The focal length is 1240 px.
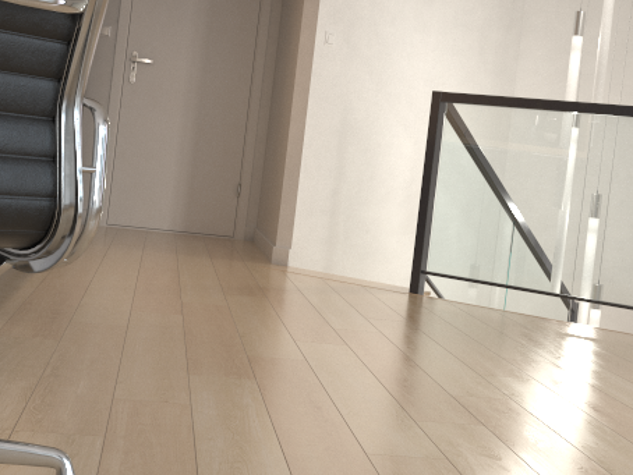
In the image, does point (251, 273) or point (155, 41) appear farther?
point (155, 41)

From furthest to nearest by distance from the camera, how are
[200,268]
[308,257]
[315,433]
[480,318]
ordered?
1. [308,257]
2. [200,268]
3. [480,318]
4. [315,433]

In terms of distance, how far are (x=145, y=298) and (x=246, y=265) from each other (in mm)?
1818

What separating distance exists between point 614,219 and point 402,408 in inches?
102

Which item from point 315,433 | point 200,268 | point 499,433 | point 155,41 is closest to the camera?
point 315,433

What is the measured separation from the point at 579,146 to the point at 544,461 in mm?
3038

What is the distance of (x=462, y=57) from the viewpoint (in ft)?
26.0

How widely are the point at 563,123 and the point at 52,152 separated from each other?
13.3 feet

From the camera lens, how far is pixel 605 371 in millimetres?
4181

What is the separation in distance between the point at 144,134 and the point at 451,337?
411 centimetres

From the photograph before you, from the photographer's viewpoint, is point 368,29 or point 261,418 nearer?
point 261,418

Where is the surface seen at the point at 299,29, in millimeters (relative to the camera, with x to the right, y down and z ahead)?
(-97, -1160, 6886)

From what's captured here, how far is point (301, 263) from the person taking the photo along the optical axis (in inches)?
271

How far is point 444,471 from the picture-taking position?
2561 mm

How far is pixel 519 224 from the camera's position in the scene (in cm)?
574

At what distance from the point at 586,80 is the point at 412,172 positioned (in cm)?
175

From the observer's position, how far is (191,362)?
3525mm

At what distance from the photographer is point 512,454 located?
2775 millimetres

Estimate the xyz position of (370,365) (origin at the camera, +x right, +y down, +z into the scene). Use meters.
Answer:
(0.17, 0.39, 3.79)

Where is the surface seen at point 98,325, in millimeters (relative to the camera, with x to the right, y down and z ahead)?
(-691, 277, 4030)

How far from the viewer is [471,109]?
5.91 metres

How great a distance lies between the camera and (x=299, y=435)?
2761 mm

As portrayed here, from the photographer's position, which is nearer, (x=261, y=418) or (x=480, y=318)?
(x=261, y=418)
